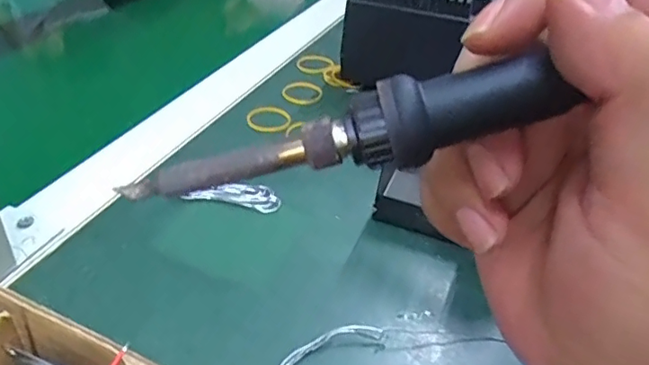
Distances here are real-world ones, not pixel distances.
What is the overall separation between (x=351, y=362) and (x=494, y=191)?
0.468 ft

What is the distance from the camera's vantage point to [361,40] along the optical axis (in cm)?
43.4

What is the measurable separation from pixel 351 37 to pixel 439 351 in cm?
25.9

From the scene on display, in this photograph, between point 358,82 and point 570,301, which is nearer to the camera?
point 570,301

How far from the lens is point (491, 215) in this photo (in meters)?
0.158

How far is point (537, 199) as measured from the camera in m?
0.176

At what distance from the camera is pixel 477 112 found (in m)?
0.139

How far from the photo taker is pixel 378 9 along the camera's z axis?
1.346ft

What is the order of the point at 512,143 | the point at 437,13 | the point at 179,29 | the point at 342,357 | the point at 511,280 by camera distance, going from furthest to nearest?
the point at 179,29 → the point at 437,13 → the point at 342,357 → the point at 511,280 → the point at 512,143

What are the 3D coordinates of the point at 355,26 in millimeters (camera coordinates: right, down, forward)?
(24, -119, 427)

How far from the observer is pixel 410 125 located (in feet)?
0.443

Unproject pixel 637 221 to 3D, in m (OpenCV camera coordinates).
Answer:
(0.066, 0.008, 0.119)

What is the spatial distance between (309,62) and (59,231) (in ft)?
0.860

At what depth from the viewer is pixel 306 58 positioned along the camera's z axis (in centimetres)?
48.7

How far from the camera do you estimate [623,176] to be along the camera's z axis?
11.9 centimetres

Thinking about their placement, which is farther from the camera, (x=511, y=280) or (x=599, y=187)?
(x=511, y=280)

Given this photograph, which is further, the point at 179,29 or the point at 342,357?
the point at 179,29

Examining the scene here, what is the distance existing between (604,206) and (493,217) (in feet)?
0.121

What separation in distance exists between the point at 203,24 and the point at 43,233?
1697mm

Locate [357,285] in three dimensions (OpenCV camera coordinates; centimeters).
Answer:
(1.8, 5.6, 30.5)

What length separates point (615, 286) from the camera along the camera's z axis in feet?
0.413

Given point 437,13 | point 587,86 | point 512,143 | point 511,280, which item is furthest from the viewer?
point 437,13

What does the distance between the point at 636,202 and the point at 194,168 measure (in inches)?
4.22
